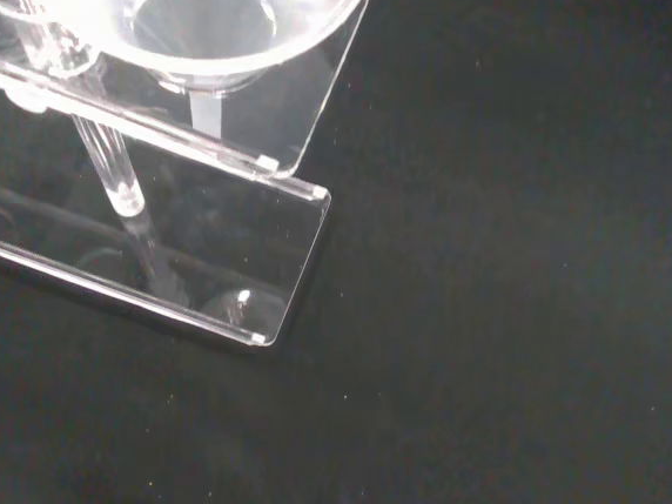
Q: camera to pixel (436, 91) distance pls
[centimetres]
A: 43.6 centimetres
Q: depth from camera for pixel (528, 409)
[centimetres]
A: 36.8 centimetres
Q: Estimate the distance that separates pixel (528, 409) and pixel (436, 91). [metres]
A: 0.195 metres
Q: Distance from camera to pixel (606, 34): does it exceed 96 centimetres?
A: No
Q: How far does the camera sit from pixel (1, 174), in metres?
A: 0.388 metres
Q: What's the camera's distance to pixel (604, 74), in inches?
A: 17.8 inches
